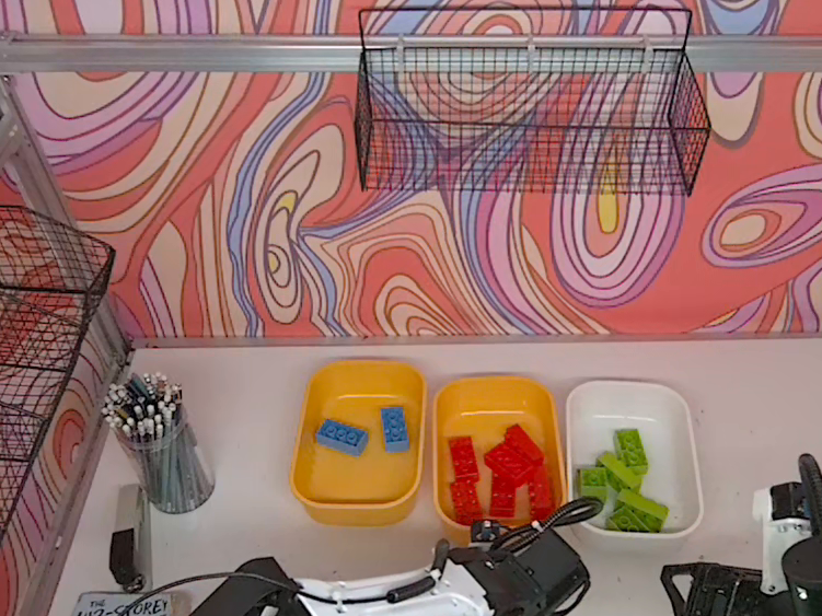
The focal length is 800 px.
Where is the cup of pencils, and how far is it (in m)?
(146, 414), 0.915 m
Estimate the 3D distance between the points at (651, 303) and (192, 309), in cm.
71.1
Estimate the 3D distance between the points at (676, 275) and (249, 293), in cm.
64.7
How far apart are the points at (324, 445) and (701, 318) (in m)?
0.621
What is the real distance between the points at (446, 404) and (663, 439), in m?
0.305
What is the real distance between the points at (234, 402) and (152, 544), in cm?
31.7
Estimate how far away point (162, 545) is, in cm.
101.1
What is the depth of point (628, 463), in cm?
106.9
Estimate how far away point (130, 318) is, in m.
1.249
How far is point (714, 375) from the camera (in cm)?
121.7
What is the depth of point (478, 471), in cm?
106.7
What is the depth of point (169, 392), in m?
0.939
